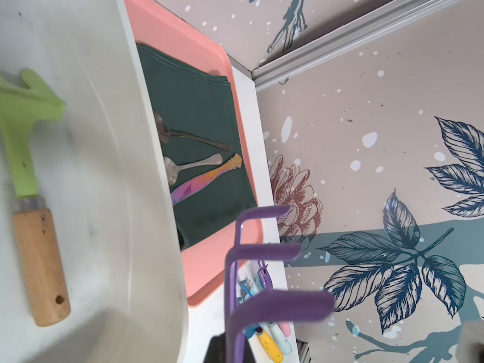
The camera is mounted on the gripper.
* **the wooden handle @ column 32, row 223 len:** 3.1 inches.
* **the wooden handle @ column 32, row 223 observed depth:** 6.6 inches.
